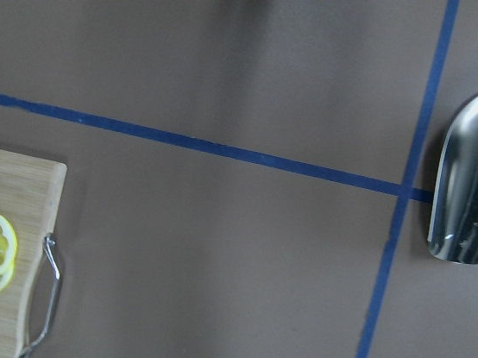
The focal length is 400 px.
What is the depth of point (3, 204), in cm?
33.4
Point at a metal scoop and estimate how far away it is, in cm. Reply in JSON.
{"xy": [465, 220], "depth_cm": 32.5}
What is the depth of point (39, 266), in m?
0.340
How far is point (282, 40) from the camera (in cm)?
34.2
